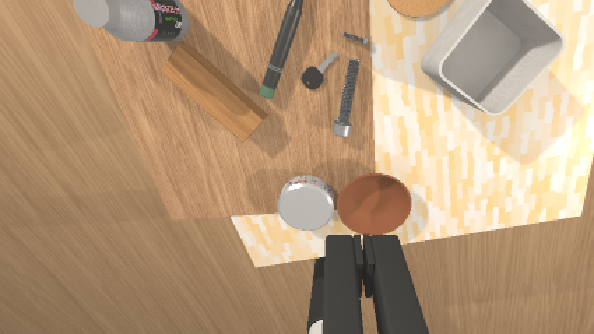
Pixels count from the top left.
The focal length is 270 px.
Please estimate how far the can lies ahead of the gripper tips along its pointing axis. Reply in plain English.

I'd say 24.9 centimeters.

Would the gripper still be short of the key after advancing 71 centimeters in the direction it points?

no

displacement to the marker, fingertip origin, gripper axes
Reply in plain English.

Head 6.7 centimeters to the left, 6.2 centimeters up and 27.2 centimeters forward.

